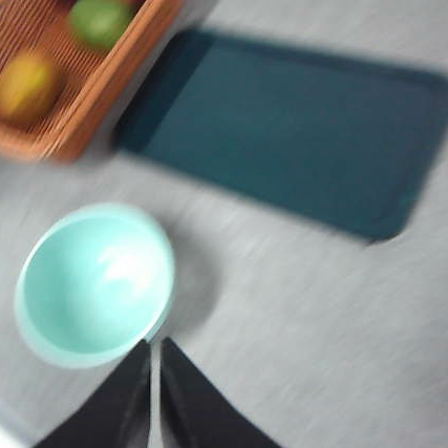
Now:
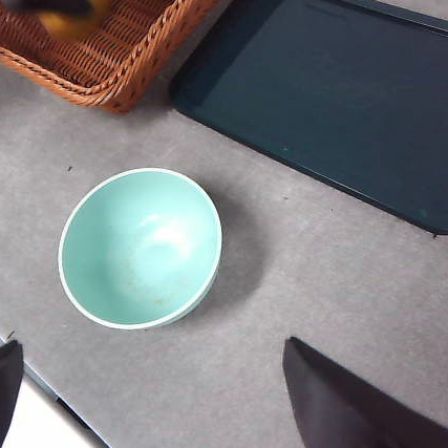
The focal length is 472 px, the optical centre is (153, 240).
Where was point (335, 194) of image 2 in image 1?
[274, 216]
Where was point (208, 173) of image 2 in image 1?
[156, 209]
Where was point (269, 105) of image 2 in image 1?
[206, 141]
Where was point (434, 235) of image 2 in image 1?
[368, 243]
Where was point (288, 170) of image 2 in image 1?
[229, 199]
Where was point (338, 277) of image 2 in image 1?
[285, 293]
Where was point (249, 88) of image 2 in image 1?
[187, 127]
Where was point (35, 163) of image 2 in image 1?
out of view
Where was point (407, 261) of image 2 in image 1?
[346, 271]
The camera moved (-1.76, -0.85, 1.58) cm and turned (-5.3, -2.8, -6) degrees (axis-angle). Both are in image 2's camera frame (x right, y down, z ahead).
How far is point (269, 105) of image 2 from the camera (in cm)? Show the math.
In image 1: (206, 141)
Lens distortion: small
Corrected for the turn = (206, 141) rotated by (5.3, 2.8, 6) degrees = (244, 101)
Disparity in x = 244 - 269 = -25 px
Pixels from centre = 244 - 153 = 91 px
Depth = (focal length * move right - pixels from centre * move ahead) / disparity = (472 * (-1.76) - 91 * 1.58) / (-25) = (-830.72 - 143.78) / (-25) = -974.5 / (-25) = 39.0 cm
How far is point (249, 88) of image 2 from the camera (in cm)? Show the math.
In image 1: (187, 127)
Lens distortion: small
Corrected for the turn = (187, 127) rotated by (5.3, 2.8, 6) degrees = (226, 85)
Disparity in x = 226 - 249 = -23 px
Pixels from centre = 226 - 153 = 73 px
Depth = (focal length * move right - pixels from centre * move ahead) / disparity = (472 * (-1.76) - 73 * 1.58) / (-23) = (-830.72 - 115.34) / (-23) = -946.06 / (-23) = 41.1 cm
